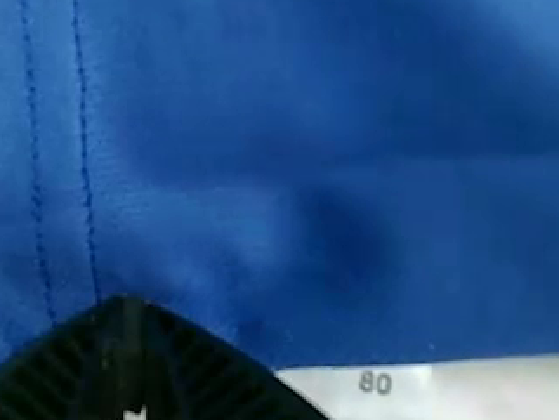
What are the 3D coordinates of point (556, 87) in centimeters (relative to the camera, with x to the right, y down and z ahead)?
(4.0, -1.8, 12.2)

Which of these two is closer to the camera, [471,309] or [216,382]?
[216,382]

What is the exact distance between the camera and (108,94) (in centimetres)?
12.2

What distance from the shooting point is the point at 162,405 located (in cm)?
10.7

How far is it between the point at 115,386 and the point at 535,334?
0.067m

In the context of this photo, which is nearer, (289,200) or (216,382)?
(216,382)

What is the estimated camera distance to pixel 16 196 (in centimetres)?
12.2

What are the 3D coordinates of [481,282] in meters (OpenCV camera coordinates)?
(0.032, 0.011, 0.129)

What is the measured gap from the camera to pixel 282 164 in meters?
0.125

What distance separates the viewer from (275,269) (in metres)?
0.128

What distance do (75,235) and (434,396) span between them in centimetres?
6.4

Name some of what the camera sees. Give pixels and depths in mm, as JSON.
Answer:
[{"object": "small white tag", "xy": [377, 387], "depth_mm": 131}]

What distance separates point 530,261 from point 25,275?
8.1 cm

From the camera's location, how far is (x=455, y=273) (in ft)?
0.422

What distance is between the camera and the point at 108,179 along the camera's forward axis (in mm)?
122

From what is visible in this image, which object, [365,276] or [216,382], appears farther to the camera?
[365,276]

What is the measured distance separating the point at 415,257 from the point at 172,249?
38 millimetres

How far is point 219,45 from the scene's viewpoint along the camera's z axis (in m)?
0.122
